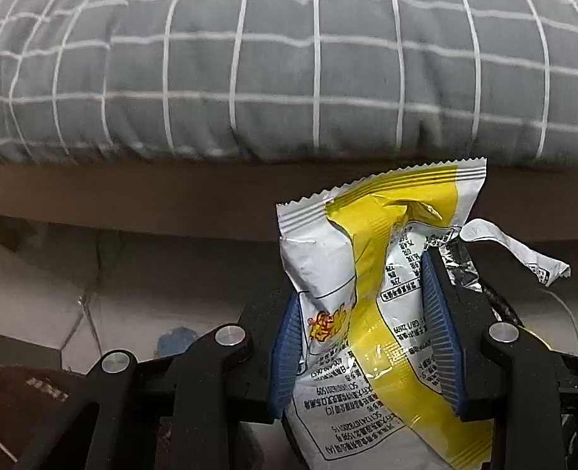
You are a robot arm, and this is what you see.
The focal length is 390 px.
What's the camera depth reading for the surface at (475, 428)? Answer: That's 8.7 centimeters.
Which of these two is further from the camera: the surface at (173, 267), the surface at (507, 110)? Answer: The surface at (173, 267) sits farther back.
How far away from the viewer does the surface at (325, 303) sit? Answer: It's roughly 9.7 centimeters from the lens.
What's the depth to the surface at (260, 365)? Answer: The depth is 7.8 centimeters.
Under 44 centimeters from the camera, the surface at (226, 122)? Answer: yes
